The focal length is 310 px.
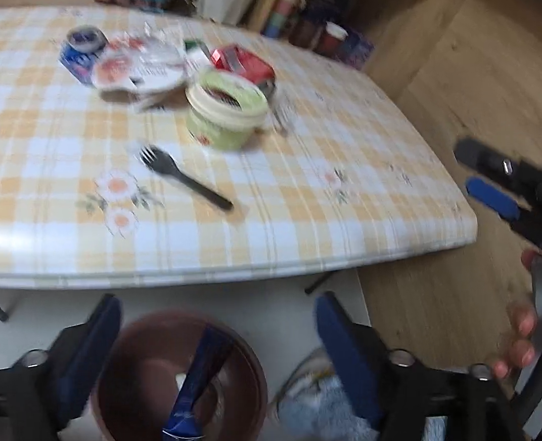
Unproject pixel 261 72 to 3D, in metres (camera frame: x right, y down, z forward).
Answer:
(-0.007, -0.206, 0.402)

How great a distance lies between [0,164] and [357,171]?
17.97 inches

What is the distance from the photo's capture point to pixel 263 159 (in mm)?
369

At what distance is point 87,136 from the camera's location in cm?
26.7

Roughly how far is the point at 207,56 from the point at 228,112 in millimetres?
126

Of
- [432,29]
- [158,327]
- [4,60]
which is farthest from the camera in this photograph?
[432,29]

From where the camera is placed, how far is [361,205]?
40.8cm

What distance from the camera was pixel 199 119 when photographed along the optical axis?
11.92 inches

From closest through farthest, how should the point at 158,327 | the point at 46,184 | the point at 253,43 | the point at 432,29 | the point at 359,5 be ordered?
1. the point at 46,184
2. the point at 158,327
3. the point at 253,43
4. the point at 432,29
5. the point at 359,5

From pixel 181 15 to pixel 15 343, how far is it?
877 mm

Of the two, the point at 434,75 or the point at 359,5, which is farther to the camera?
the point at 359,5

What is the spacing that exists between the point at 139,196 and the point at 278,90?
1.140 feet

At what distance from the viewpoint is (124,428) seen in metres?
0.421

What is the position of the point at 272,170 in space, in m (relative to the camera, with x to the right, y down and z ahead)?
(0.002, -0.058, 0.362)

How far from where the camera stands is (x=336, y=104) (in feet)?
1.931

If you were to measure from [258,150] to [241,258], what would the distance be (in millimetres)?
150

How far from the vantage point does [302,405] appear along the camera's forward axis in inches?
20.96

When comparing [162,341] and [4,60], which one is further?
[162,341]

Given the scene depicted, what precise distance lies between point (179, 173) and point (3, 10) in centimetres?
58.5

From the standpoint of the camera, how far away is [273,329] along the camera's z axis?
0.795 m

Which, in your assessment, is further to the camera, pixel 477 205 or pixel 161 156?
pixel 477 205

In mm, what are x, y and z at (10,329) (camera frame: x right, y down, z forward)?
(-551, 249, 468)

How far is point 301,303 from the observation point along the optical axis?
88.3cm
